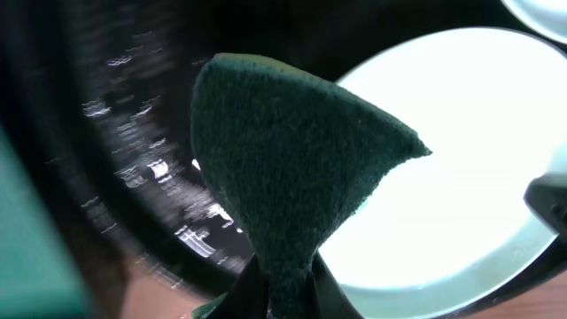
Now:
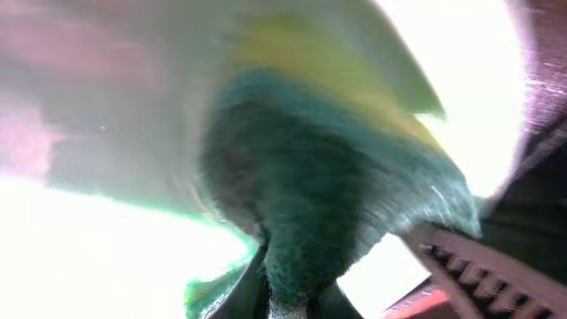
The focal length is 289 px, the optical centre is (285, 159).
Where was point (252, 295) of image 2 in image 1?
on the gripper
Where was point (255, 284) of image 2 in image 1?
on the gripper
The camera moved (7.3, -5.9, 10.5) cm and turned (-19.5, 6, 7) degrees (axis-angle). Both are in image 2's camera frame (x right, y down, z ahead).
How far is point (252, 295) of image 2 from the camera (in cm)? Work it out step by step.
Match in image 1: it moves with the camera, so can't triangulate
Estimated depth ≈ 6.3 cm
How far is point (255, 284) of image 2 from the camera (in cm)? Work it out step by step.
Match in image 1: it moves with the camera, so can't triangulate
Estimated depth ≈ 6.7 cm
